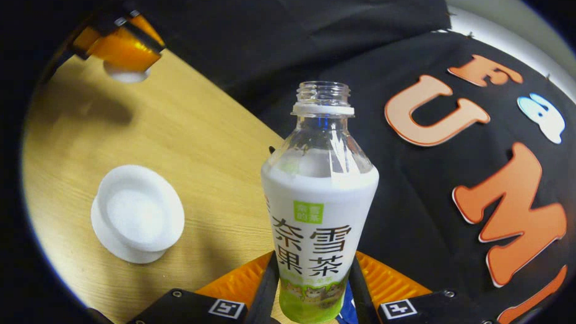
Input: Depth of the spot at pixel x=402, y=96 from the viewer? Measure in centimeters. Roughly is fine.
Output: Depth: 53 cm.
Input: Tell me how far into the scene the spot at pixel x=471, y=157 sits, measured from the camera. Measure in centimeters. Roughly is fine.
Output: That's 34 cm.
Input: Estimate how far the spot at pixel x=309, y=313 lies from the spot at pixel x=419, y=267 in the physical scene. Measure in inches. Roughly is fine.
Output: It's about 15 in.
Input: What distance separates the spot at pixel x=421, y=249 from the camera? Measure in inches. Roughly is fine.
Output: Depth: 13 in.
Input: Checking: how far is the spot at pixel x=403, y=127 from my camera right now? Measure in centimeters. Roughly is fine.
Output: That's 49 cm.
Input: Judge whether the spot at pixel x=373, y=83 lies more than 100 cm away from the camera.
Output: No
